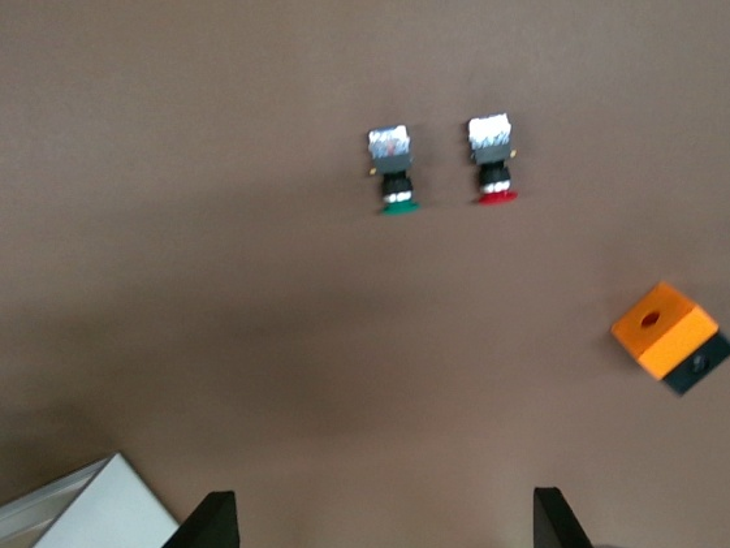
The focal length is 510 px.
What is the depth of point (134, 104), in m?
0.46
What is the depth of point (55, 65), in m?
0.45
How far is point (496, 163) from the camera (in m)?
0.46
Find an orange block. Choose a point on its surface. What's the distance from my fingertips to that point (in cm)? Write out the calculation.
Where the fingertips would meet: at (386, 497), depth ≈ 16.4 cm
Orange block: at (666, 326), depth ≈ 46.9 cm
Forward = object depth − fingertip depth = 46.9 − 16.4 = 30.5 cm
Right of the fingertips ≈ 24.2 cm
Down from the fingertips ≈ -4.9 cm
Distance = √(forward² + right² + down²) = √(30.5² + 24.2² + (-4.9)²) = 39.2 cm
